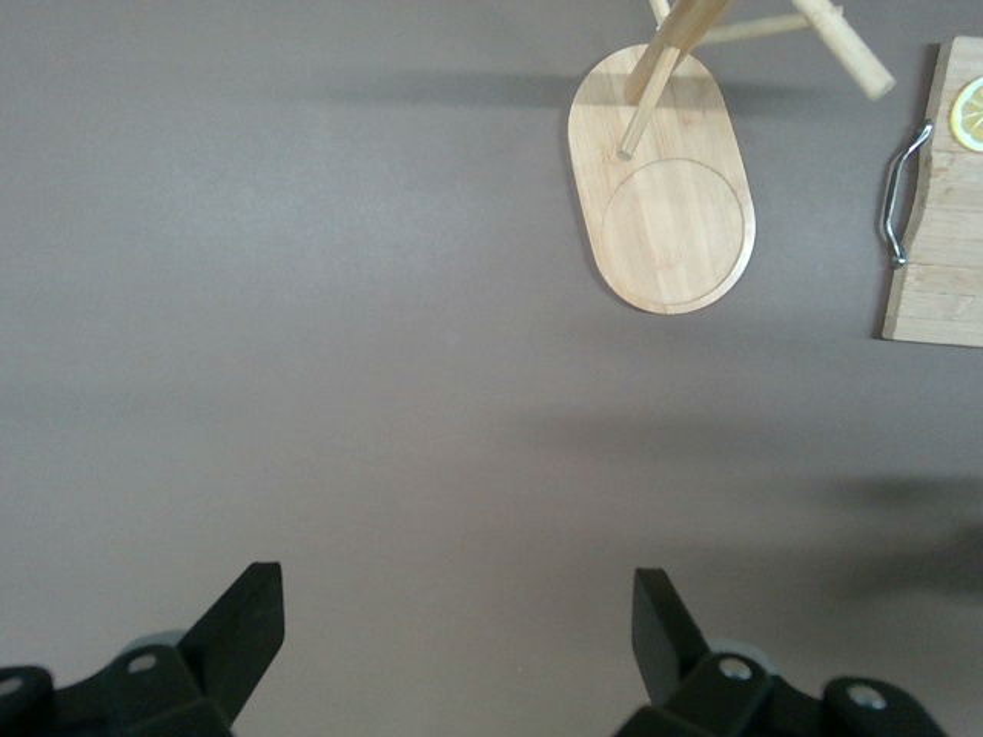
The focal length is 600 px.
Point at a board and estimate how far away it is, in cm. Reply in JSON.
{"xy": [667, 211], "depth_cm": 49.8}
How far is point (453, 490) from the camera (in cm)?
55.9
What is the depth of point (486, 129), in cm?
50.0
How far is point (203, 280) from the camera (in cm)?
52.9
